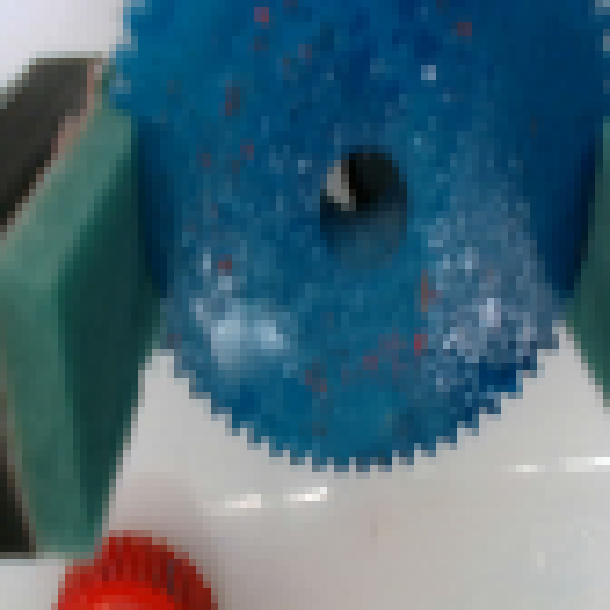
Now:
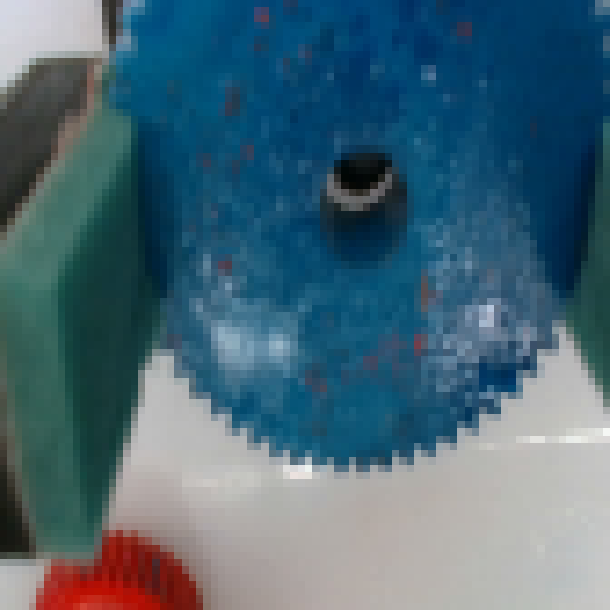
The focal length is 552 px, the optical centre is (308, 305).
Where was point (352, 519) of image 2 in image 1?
[356, 522]
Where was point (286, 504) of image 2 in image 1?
[293, 508]
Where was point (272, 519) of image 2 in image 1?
[279, 522]
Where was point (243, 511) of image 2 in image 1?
[251, 515]
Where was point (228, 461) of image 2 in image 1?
[238, 466]
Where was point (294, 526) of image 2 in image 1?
[300, 529]
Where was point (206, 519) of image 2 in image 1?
[215, 522]
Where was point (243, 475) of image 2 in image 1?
[251, 480]
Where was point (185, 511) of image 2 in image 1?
[194, 516]
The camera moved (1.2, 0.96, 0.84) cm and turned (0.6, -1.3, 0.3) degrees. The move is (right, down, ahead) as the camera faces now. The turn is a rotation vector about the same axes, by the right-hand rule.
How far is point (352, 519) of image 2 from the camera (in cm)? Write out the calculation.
Match in image 1: (356, 522)
Lens distortion: too large to triangulate
Estimated depth ≈ 31.3 cm
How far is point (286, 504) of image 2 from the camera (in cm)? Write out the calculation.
Match in image 1: (293, 508)
Lens distortion: too large to triangulate
Estimated depth ≈ 31.3 cm
